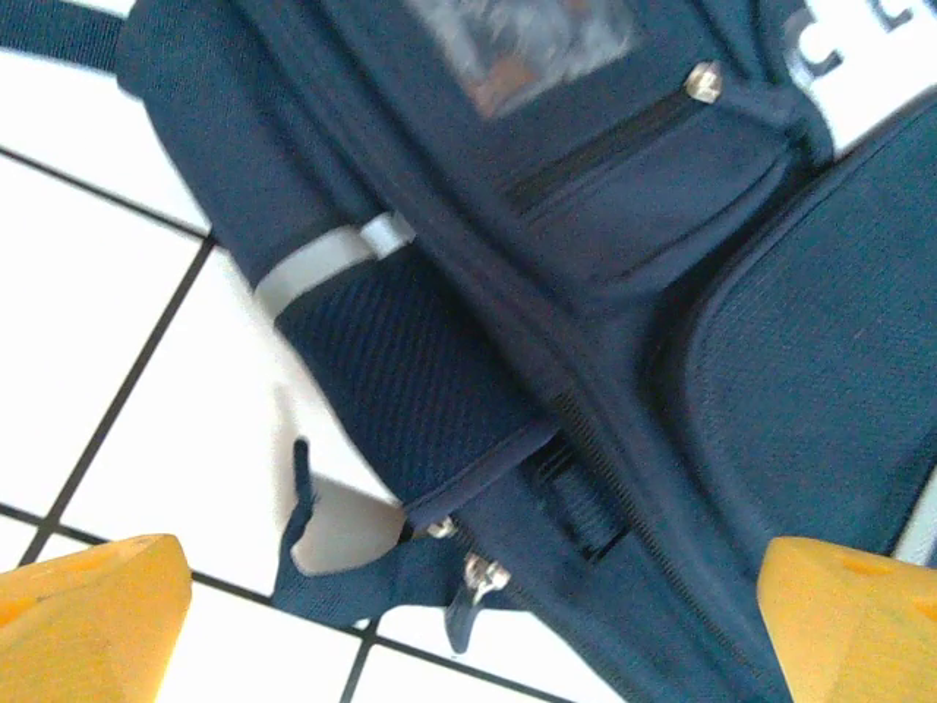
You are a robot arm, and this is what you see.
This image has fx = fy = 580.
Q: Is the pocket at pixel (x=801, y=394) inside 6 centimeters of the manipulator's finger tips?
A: no
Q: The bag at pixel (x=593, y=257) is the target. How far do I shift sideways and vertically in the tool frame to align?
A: right by 3.6 centimeters / up by 2.2 centimeters
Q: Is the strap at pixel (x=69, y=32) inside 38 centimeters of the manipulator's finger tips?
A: yes
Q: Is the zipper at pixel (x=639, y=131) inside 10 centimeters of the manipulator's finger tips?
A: no
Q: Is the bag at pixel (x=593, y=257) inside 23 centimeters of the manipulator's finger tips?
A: yes
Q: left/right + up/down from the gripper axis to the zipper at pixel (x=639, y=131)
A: right by 5.4 centimeters / up by 5.4 centimeters
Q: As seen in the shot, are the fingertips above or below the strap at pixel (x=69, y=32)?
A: below
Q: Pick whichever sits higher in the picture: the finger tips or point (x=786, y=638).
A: the finger tips
